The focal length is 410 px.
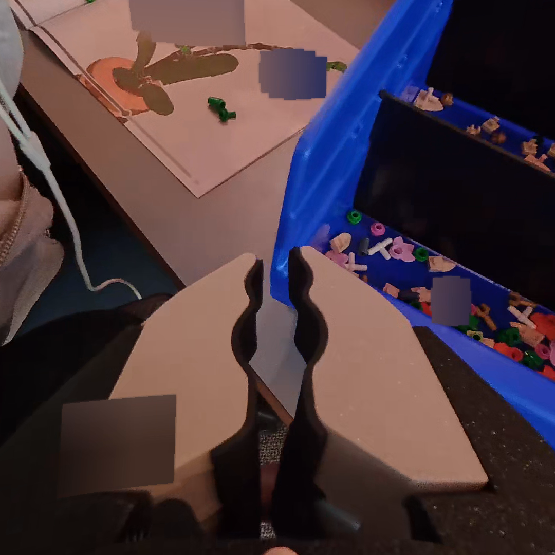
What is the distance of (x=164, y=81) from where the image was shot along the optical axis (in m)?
0.290

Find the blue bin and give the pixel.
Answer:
(329, 169)

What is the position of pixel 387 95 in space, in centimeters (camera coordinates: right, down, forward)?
(4.5, -7.3, 16.8)

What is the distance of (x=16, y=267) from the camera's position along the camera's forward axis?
20.5 cm

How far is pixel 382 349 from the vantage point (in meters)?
0.087

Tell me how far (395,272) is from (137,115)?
0.633ft

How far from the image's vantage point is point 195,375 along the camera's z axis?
8.1cm

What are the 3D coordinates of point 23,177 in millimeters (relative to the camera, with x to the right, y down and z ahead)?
(-110, -43, 183)

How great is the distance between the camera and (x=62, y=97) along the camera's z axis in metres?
0.278

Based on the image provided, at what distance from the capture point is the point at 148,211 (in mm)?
242

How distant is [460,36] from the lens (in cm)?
24.8

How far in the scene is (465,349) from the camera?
0.478 feet
